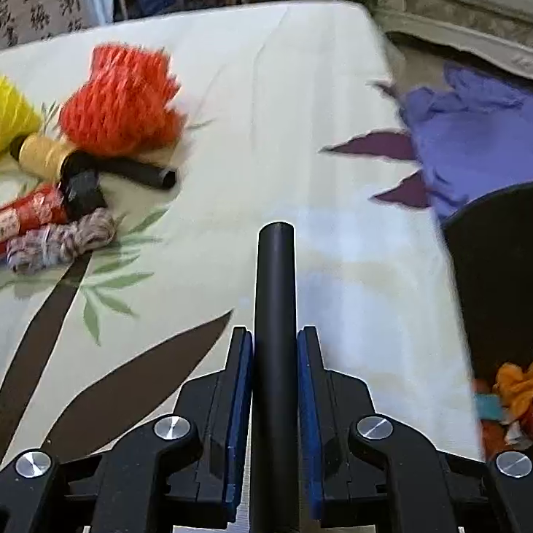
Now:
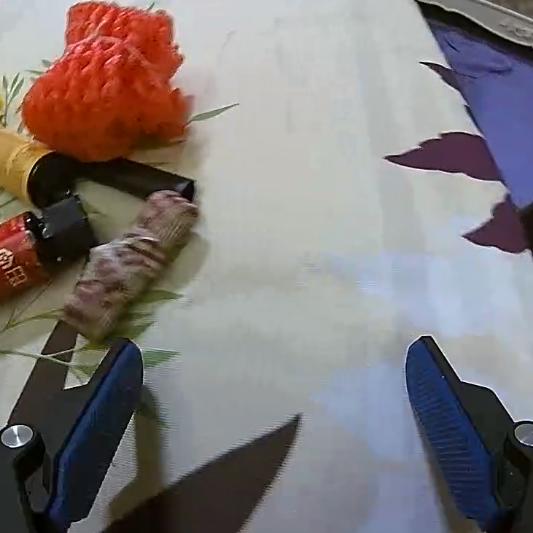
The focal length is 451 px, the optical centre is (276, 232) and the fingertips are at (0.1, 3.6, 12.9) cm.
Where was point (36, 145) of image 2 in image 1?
[68, 144]
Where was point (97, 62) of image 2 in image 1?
[111, 85]
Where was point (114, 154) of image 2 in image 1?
[122, 150]
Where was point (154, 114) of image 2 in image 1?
[151, 123]
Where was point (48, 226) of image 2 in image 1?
[71, 192]
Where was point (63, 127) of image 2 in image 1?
[86, 130]
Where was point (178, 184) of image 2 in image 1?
[162, 171]
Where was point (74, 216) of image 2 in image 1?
[89, 186]
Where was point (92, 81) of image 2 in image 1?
[107, 99]
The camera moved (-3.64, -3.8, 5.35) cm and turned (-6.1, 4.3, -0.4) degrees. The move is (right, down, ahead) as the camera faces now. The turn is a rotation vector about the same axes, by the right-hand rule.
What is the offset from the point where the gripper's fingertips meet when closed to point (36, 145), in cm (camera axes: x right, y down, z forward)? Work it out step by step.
Match in image 1: (68, 144)
Lens distortion: large, but it mostly cancels out here
Without the rotation = (68, 144) rotated by (6.1, -4.3, 0.4) degrees = (20, 87)
Shift in y = 87 − 145 = -58 px
Pixels from centre = 87 − 232 = -145 px
Depth = (focal length × move down − pixels from centre × move ahead) / shift = (451 × (-3.8) − (-145) × 5.35) / (-58) = (-1713.8 − (-775.75)) / (-58) = -938.05 / (-58) = 16.2 cm
Right of the camera ≈ -9.7 cm
Down from the camera ≈ -3.5 cm
Offset = (right, down, depth) − fingertips = (-9.7, -3.5, 16.2) − (0.1, 3.6, 12.9) = (-9.8, -7.1, 3.3) cm
Would the fingertips close on that exact spot? no
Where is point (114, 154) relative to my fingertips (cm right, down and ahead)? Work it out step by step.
Match in image 1: (122, 150)
Lens distortion: small
Without the rotation = (122, 150) rotated by (6.1, -4.3, 0.4) degrees = (79, 95)
Shift in y = 95 − 154 = -59 px
Pixels from centre = 95 − 232 = -137 px
Depth = (focal length × move down − pixels from centre × move ahead) / shift = (451 × (-3.8) − (-137) × 5.35) / (-59) = (-1713.8 − (-732.95)) / (-59) = -980.85 / (-59) = 16.6 cm
Right of the camera ≈ -6.3 cm
Down from the camera ≈ -3.0 cm
Offset = (right, down, depth) − fingertips = (-6.3, -3.0, 16.6) − (0.1, 3.6, 12.9) = (-6.4, -6.6, 3.7) cm
Would the fingertips close on that exact spot? no
